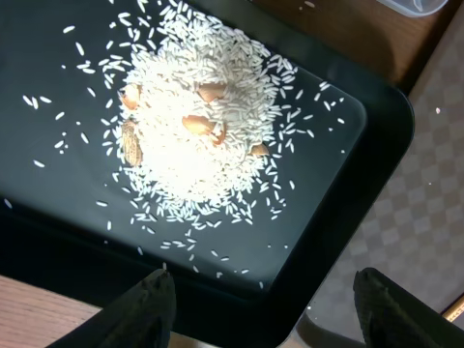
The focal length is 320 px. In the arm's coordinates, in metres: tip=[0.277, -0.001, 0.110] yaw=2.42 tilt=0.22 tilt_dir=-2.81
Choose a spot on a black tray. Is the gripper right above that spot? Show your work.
Black tray: pixel (35, 242)
Going straight down, the gripper lands at: (242, 180)
Offset right in the image ≈ -0.130 m
Offset up in the image ≈ -0.036 m
Image right, in the arm's axes = (cos(yaw), sin(yaw)) = (cos(2.42), sin(2.42)) = (-0.751, 0.661)
Image up, in the arm's axes = (-sin(yaw), cos(yaw)) = (-0.661, -0.751)
Move = offset right × image right + offset up × image up = -0.130 × (-0.751, 0.661) + (-0.036) × (-0.661, -0.751) = (0.121, -0.059) m
Goal = tip + move = (0.277, -0.001) + (0.121, -0.059) = (0.398, -0.060) m
Distance to move = √(0.121² + (-0.059)²) = 0.135 m
Lined up (within 0.02 m)? 0.135 ≥ 0.02, so no
